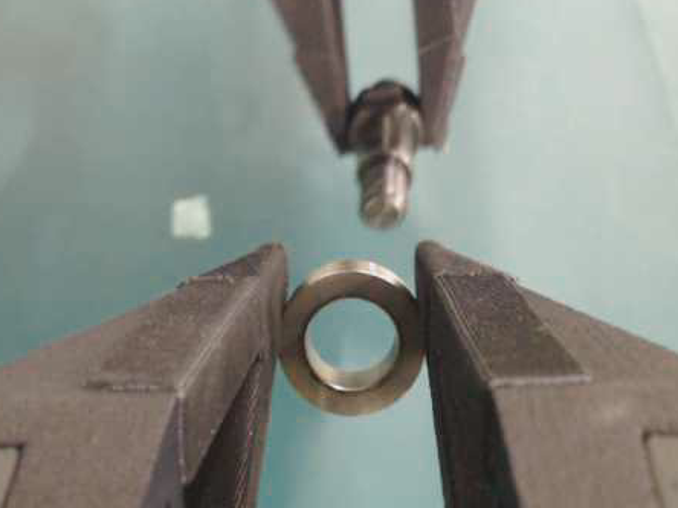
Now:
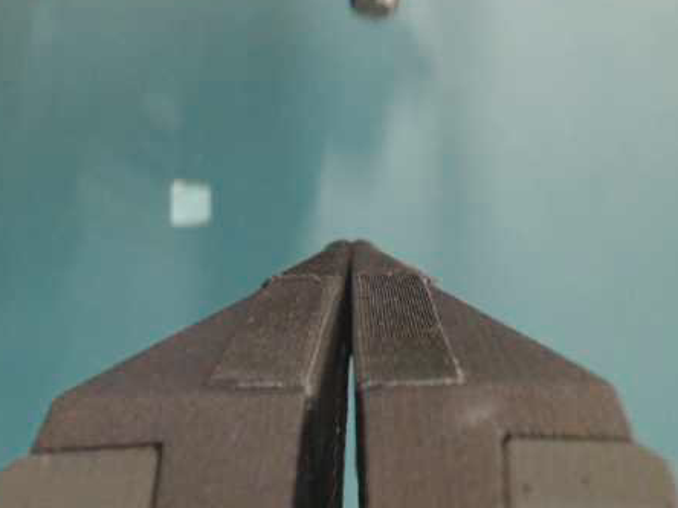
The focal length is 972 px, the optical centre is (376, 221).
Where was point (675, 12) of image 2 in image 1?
[675, 291]
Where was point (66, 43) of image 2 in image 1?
[37, 335]
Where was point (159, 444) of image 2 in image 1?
on the gripper
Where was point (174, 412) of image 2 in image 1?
on the gripper
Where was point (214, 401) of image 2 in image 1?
on the gripper
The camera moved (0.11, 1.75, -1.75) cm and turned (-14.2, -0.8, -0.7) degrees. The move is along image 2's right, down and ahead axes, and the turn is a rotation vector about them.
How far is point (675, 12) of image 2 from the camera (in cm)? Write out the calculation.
In image 1: (675, 291)
Lens distortion: small
Corrected for the turn = (675, 291) rotated by (14.2, 0.8, 0.7) degrees = (694, 52)
Disparity in y = 52 - 12 = 40 px
Pixels from centre = 52 - 221 = -169 px
Depth = (focal length × move down - pixels from centre × move ahead) / disparity = (972 × 1.75 - (-169) × (-1.75)) / 40 = (1701 - 295.75) / 40 = 1405.25 / 40 = 35.1 cm
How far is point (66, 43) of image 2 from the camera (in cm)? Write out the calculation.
In image 1: (37, 335)
Lens distortion: small
Corrected for the turn = (37, 335) rotated by (14.2, 0.8, 0.7) degrees = (52, 89)
Disparity in y = 89 - 43 = 46 px
Pixels from centre = 89 - 221 = -132 px
Depth = (focal length × move down - pixels from centre × move ahead) / disparity = (972 × 1.75 - (-132) × (-1.75)) / 46 = (1701 - 231) / 46 = 1470 / 46 = 32.0 cm
